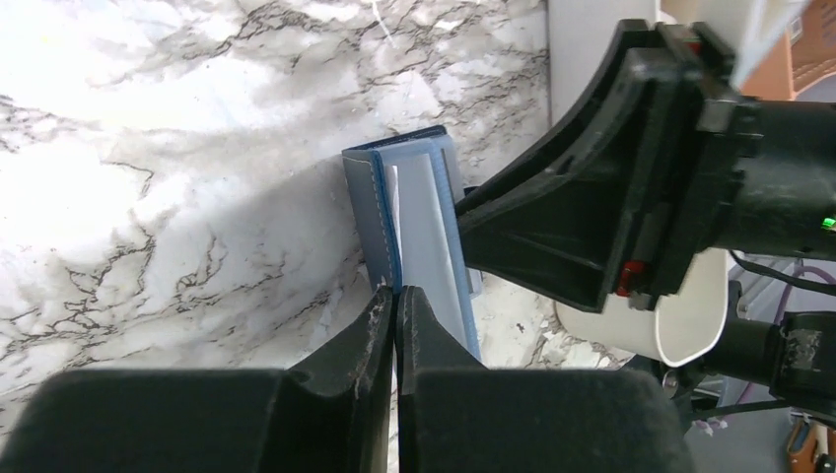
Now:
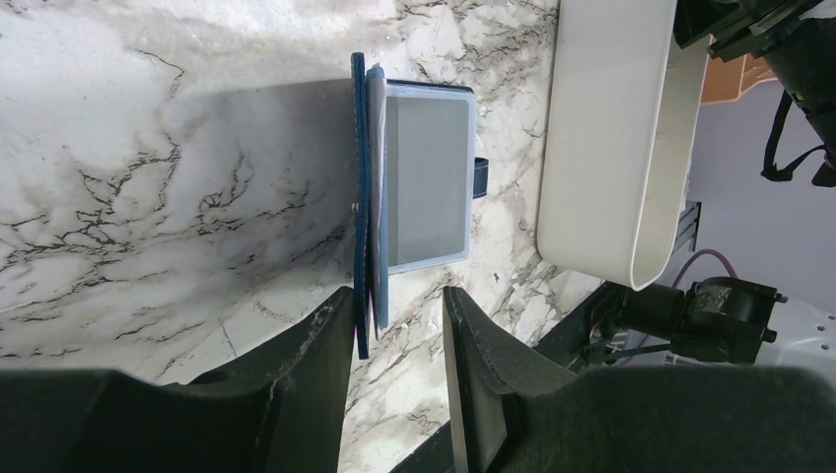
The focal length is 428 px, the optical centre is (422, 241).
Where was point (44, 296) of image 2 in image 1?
[39, 378]
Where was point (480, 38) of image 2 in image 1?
[458, 93]
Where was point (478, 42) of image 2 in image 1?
[457, 97]
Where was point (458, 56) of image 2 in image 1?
[435, 114]
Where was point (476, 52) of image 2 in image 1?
[456, 107]
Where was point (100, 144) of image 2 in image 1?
[82, 244]
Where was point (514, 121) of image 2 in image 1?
hidden
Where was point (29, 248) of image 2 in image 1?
[24, 338]
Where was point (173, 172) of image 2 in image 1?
[149, 260]
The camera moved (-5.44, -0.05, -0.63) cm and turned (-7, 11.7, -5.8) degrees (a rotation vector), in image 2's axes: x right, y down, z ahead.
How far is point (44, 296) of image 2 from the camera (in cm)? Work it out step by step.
Match in image 1: (39, 378)
Lens distortion: small
With the camera's turn undone = (39, 378) rotated by (7, -11.7, 5.8) degrees = (-153, 297)
Parallax in x = -153 - 44 = -197 px
Pixels from centre = -153 - 422 = -575 px
Depth = (focal length * move right - pixels from centre * move ahead) / parallax = (428 * (-5.44) - (-575) * (-0.63)) / (-197) = (-2328.32 - 362.25) / (-197) = -2690.57 / (-197) = 13.7 cm
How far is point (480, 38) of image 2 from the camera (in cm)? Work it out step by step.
Match in image 1: (458, 93)
Lens distortion: small
With the camera's turn undone = (458, 93) rotated by (7, -11.7, 5.8) degrees = (388, 32)
Parallax in x = 388 - 480 = -92 px
Pixels from centre = 388 - 422 = -34 px
Depth = (focal length * move right - pixels from centre * move ahead) / parallax = (428 * (-5.44) - (-34) * (-0.63)) / (-92) = (-2328.32 - 21.42) / (-92) = -2349.74 / (-92) = 25.5 cm
